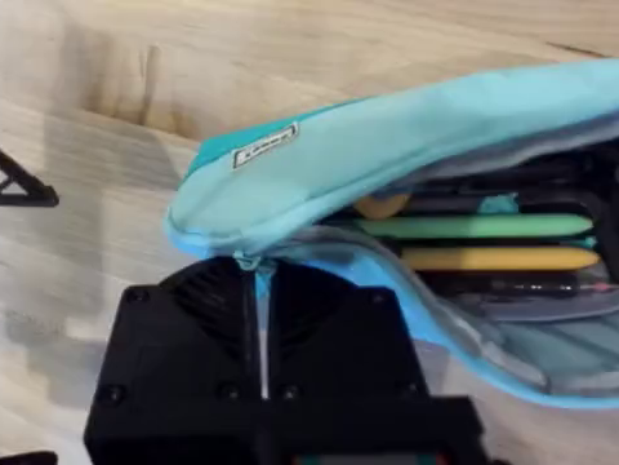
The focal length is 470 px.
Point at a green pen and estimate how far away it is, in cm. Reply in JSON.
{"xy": [468, 226], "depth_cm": 21.6}
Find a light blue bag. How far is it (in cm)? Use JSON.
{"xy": [444, 123], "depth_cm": 18.9}
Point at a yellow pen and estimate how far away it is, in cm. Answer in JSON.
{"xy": [495, 258], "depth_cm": 21.2}
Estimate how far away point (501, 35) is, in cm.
23.2
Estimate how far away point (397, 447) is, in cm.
9.4
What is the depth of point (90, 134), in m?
0.285
